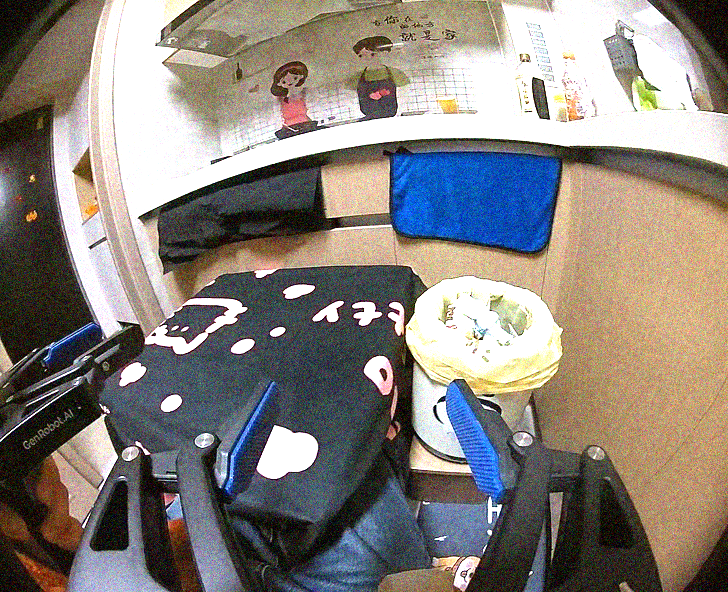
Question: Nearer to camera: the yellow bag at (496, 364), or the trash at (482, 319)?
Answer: the yellow bag

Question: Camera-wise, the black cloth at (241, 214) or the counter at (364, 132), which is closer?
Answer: the counter

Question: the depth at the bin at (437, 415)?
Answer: 436 mm

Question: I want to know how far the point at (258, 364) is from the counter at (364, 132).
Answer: 488 mm

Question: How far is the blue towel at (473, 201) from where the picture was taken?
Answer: 526 mm

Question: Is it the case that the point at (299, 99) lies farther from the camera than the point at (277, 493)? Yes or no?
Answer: yes

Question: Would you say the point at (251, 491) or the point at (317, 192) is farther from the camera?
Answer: the point at (317, 192)

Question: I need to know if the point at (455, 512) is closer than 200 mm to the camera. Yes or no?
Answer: no

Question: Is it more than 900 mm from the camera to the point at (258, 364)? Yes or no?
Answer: no

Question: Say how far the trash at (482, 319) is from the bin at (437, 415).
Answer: 176 mm

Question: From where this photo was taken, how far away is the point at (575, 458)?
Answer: 63 mm

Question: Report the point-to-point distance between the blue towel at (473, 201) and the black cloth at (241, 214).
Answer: 557 mm

